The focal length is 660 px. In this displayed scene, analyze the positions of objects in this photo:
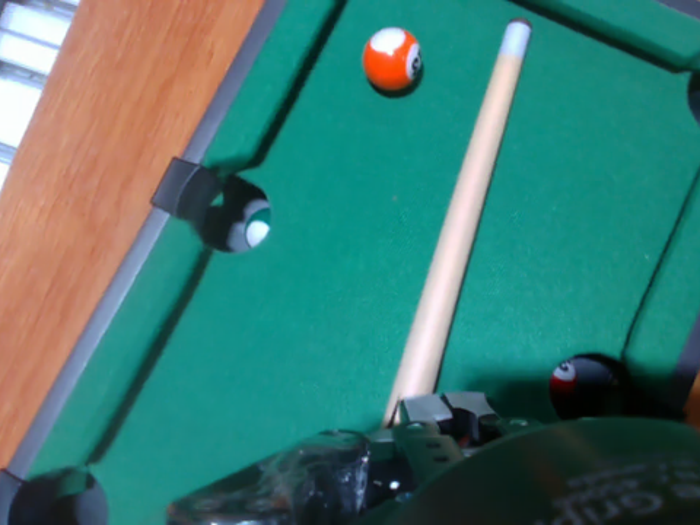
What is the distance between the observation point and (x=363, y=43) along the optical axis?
30.7cm

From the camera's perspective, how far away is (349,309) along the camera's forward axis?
28.9 centimetres

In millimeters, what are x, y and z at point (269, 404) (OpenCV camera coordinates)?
(-35, 61, 282)

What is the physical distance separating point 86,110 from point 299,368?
0.20m

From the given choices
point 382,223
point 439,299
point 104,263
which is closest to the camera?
point 439,299

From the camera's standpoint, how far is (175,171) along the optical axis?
0.913ft

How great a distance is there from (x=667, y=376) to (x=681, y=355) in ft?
0.04

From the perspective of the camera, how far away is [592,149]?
298 millimetres

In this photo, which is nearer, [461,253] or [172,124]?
[461,253]

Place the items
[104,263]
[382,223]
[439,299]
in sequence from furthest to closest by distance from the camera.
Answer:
[104,263] → [382,223] → [439,299]

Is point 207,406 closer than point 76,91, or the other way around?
point 207,406

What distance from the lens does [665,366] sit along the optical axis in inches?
10.50

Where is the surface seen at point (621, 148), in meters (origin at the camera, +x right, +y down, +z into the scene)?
(0.121, -0.051, 0.298)

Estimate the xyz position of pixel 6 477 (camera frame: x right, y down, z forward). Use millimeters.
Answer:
(-137, 86, 260)

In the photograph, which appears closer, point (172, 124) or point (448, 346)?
point (448, 346)

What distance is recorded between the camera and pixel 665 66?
0.994 ft

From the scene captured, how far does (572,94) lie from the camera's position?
11.92 inches

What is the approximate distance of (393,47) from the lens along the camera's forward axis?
0.922ft

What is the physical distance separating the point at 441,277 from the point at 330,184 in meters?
0.07

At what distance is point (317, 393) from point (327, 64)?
14.9cm

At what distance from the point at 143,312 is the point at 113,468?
69mm

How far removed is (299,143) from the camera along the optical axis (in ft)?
0.98

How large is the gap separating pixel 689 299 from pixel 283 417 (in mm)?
173
